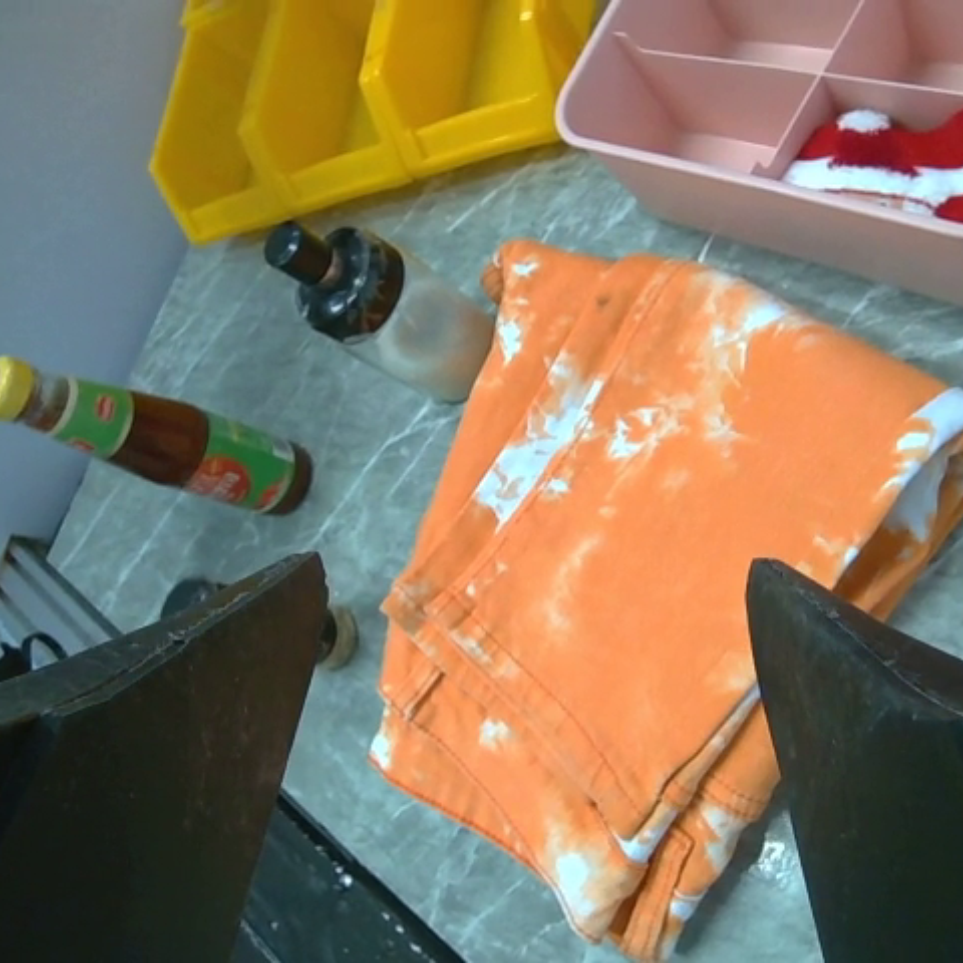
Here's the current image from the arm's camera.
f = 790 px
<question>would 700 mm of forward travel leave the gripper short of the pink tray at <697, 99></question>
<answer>No</answer>
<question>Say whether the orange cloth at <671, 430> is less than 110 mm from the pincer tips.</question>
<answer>No</answer>
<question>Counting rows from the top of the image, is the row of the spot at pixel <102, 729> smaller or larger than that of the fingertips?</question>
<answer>Larger</answer>
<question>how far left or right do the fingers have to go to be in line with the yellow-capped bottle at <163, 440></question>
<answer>Left: 224 mm</answer>
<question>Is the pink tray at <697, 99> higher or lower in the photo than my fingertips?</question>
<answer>Higher</answer>
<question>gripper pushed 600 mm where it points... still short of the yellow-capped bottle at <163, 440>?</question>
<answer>No</answer>
